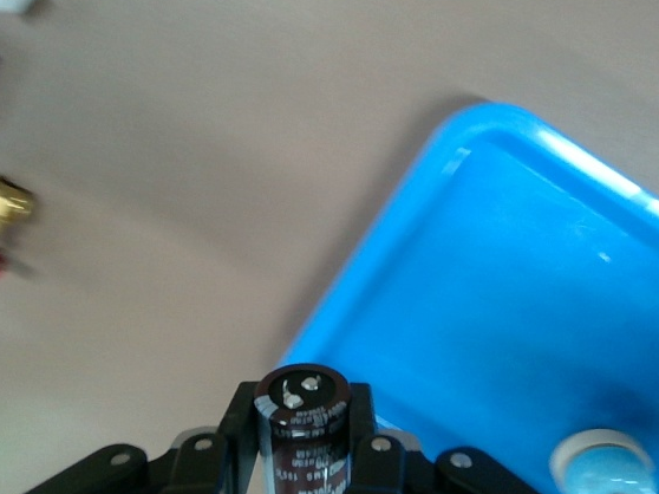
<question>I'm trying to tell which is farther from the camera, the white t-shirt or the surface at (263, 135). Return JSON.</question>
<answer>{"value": null}</answer>
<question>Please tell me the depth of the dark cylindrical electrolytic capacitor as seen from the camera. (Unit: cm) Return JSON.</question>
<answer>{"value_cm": 13}</answer>
